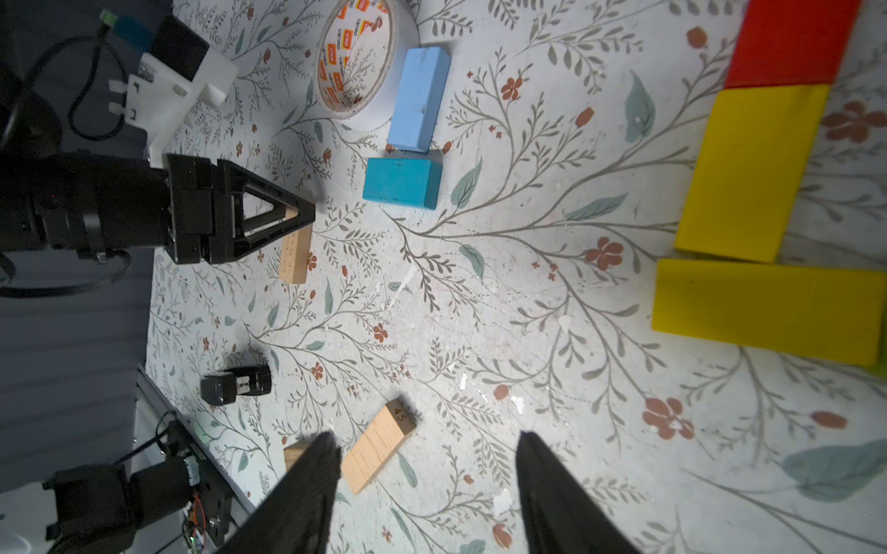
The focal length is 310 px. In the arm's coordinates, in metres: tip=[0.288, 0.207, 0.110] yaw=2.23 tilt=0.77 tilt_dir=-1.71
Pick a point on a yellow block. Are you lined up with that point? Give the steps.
Yellow block: at (753, 167)
Going straight down, the gripper lands at: (532, 375)
Gap right in the picture ≈ 0.091 m
Gap up in the picture ≈ 0.091 m
Picture right, in the arm's axes = (cos(yaw), sin(yaw)) = (cos(2.23), sin(2.23)) = (-0.612, 0.790)
Picture up, in the arm's axes = (-sin(yaw), cos(yaw)) = (-0.790, -0.612)
Move = gap right * picture right + gap up * picture up = 0.091 * (-0.612, 0.790) + 0.091 * (-0.790, -0.612) = (-0.128, 0.016) m
Goal = tip + move = (0.288, 0.207) + (-0.128, 0.016) = (0.160, 0.223) m
Length of the move = sqrt((-0.128)^2 + 0.016^2) = 0.129 m
Lined up (within 0.02 m)? 0.129 >= 0.02, so no
